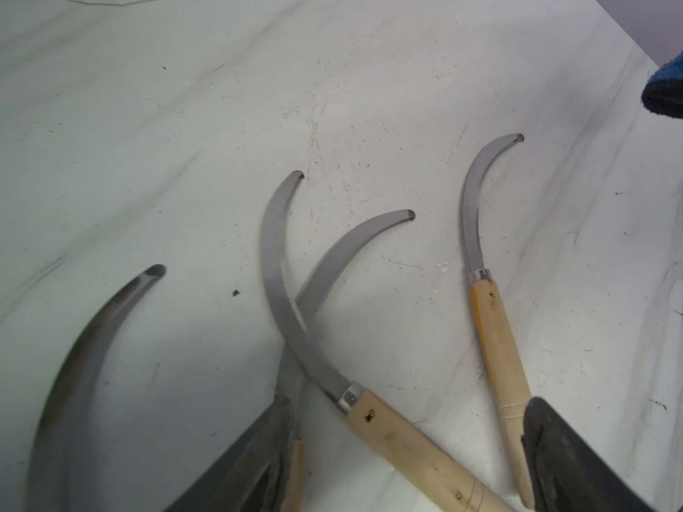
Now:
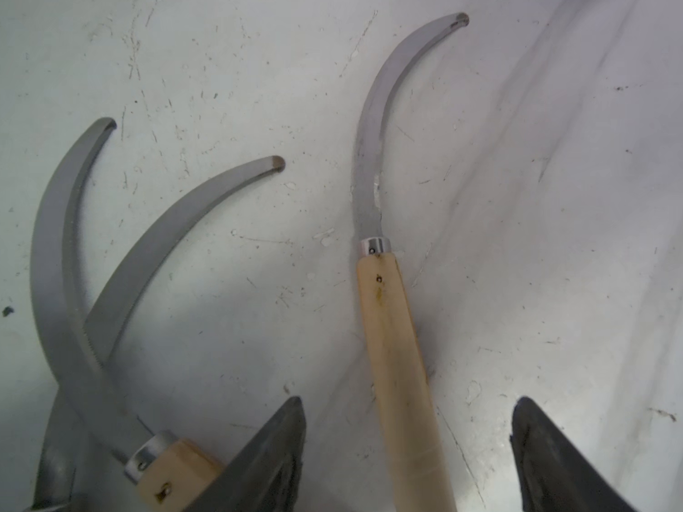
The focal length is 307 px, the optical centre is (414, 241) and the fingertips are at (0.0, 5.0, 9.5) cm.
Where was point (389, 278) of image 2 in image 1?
[496, 294]
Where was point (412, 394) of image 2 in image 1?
[517, 367]
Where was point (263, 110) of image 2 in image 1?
[399, 179]
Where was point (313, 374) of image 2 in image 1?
[440, 357]
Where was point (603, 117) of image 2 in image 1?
[609, 210]
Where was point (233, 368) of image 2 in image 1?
[388, 347]
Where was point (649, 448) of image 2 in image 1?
[652, 426]
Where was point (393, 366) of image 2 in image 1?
[504, 349]
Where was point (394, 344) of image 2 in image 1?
[504, 335]
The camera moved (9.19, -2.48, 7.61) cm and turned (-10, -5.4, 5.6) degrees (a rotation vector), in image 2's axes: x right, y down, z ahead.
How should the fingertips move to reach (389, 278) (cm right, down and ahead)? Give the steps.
In image 1: (496, 294)
Lens distortion: small
With the camera's turn undone = (496, 294) rotated by (10, 5.4, -5.6) degrees = (529, 231)
Parallax in x = 529 − 389 = 140 px
Pixels from centre = 529 − 414 = 115 px
Depth = (focal length × move right − pixels from centre × move ahead) / parallax = (307 × 9.19 − 115 × 7.61) / 140 = (2821.33 − 875.15) / 140 = 1946.18 / 140 = 13.9 cm
Right of the camera = (x − centre x) × depth / focal length = (389 − 414) × 13.9 / 307 = -1.1 cm
Down from the camera = (y − centre y) × depth / focal length = (278 − 241) × 13.9 / 307 = 1.7 cm
From the fingertips = (right, down, depth) − fingertips = (-1.1, 1.7, 13.9) − (0.0, 5.0, 9.5) = (-1.1, -3.3, 4.4) cm
Between the fingers? no
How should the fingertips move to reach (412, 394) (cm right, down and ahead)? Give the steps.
In image 1: (517, 367)
Lens distortion: small
With the camera's turn undone = (517, 367) rotated by (10, 5.4, -5.6) degrees = (553, 300)
Parallax in x = 553 − 412 = 141 px
Pixels from centre = 553 − 414 = 139 px
Depth = (focal length × move right − pixels from centre × move ahead) / parallax = (307 × 9.19 − 139 × 7.61) / 141 = (2821.33 − 1057.79) / 141 = 1763.54 / 141 = 12.5 cm
Right of the camera ≈ -0.1 cm
Down from the camera ≈ 5.8 cm
From the fingertips = (right, down, depth) − fingertips = (-0.1, 5.8, 12.5) − (0.0, 5.0, 9.5) = (-0.1, 0.8, 3.0) cm
Between the fingers? no
